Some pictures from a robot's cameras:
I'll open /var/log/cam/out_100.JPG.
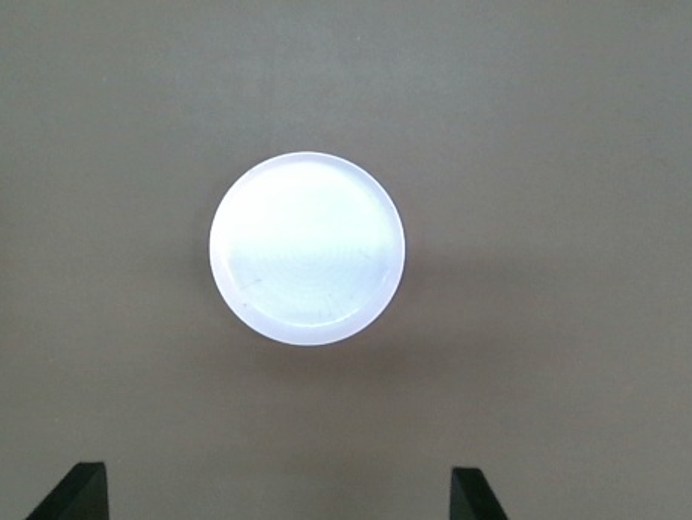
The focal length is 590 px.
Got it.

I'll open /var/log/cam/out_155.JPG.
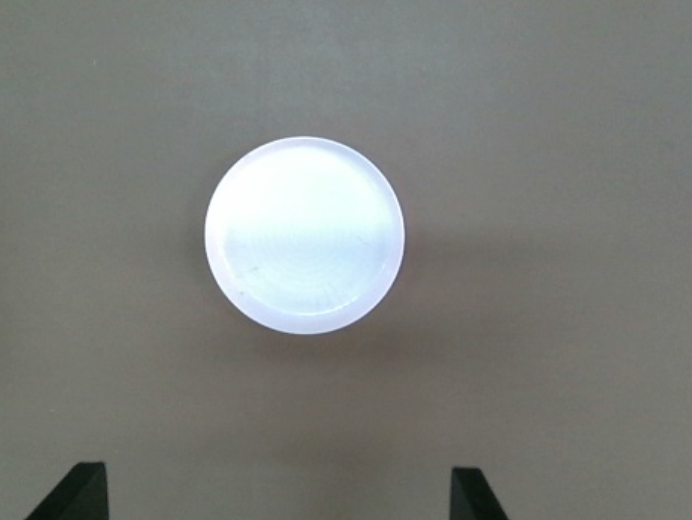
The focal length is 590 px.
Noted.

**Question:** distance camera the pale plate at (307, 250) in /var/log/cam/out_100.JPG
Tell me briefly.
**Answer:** Estimated at 0.56 metres.

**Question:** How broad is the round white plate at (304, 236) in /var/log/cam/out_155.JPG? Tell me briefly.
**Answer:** 0.19 metres, roughly.

